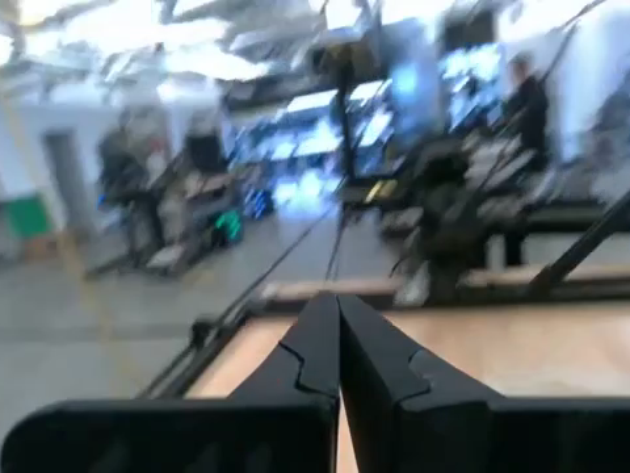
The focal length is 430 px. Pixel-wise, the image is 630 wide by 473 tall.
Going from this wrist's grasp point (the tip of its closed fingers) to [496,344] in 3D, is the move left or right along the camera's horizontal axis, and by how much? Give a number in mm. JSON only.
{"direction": "right", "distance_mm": 241}

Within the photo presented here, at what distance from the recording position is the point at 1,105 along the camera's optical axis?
449.9cm

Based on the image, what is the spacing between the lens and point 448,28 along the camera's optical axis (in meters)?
3.28

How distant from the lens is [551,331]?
59.7cm

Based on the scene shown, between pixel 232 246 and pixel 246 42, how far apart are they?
7.469ft

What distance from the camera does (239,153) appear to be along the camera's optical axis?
4892mm

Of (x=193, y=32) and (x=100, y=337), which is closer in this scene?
(x=100, y=337)

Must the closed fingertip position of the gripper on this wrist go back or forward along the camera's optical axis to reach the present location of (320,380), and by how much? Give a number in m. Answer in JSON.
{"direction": "back", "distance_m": 0.046}

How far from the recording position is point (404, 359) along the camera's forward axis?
0.07m

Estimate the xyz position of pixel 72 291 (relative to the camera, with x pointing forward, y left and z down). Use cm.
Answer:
(422.4, 247.2, 55.6)

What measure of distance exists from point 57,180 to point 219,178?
1857 millimetres

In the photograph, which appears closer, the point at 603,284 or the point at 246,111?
the point at 603,284

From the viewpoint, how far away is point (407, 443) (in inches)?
2.27

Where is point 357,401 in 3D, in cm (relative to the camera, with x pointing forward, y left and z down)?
(8.4, -0.8, 3.2)

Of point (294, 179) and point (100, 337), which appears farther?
point (294, 179)

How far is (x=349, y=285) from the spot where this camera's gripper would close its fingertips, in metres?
0.77

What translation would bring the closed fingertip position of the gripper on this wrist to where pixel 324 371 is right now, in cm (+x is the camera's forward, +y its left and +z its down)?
(-4.3, 0.5, 0.1)

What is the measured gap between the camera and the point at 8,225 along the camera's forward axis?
476.6 centimetres

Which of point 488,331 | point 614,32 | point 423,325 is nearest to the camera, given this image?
point 488,331

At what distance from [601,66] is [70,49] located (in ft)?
16.93

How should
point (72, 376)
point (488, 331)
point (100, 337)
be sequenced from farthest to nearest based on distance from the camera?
point (100, 337) > point (72, 376) > point (488, 331)

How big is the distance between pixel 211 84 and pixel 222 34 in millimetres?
541

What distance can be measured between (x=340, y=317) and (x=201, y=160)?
5.02 metres

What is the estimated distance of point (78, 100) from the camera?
4.60 m

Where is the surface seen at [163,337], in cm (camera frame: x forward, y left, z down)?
(280.3, 101.8, 67.3)

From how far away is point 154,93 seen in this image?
468.3 centimetres

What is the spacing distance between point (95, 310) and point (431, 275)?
3.52 meters
